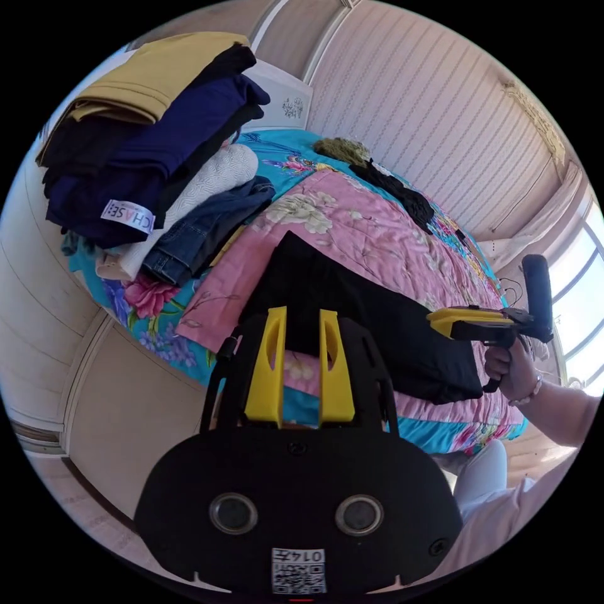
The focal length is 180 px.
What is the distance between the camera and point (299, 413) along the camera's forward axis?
0.947ft

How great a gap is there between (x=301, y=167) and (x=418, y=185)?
6.054 feet

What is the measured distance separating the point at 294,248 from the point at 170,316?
0.253 metres

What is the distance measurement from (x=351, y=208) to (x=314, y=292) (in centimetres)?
44.4

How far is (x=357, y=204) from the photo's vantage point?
59.7 centimetres

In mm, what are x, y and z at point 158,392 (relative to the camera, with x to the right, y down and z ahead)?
(-701, 405, 619)

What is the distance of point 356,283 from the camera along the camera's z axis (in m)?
0.339

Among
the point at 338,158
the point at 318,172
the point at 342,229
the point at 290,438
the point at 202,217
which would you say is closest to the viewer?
the point at 290,438

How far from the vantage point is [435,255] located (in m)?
0.659

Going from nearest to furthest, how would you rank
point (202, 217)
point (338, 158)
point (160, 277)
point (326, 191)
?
point (160, 277) → point (202, 217) → point (326, 191) → point (338, 158)

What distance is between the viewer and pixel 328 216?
0.498 meters

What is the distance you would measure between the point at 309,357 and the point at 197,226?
0.291 meters

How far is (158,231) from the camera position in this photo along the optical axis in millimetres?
167

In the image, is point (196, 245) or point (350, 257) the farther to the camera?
point (350, 257)

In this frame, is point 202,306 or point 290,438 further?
point 202,306

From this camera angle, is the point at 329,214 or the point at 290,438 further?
the point at 329,214

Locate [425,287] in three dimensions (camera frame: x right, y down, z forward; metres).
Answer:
(0.377, -0.066, 0.476)

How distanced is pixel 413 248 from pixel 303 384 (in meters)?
0.625

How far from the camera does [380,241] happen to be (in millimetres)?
508

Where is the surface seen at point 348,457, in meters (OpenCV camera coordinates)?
(0.014, 0.046, 0.043)

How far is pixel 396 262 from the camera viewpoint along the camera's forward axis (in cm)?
46.7

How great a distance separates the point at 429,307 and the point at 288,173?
27.97 inches

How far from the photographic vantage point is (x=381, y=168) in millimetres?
1143
